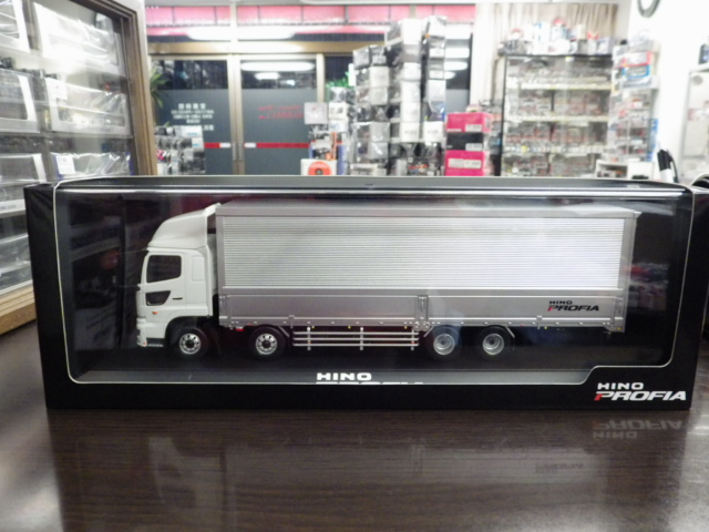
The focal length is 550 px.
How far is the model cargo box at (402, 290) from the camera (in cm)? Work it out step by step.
Opposite edges: (216, 277), (628, 285)
Actual size ≈ 25.3 cm
Apparent size = √((628 - 216)² + (285 - 277)²) = 412 px
Distance = focal length × actual size / apparent size = 550 × 25.3 / 412 = 33.8 cm
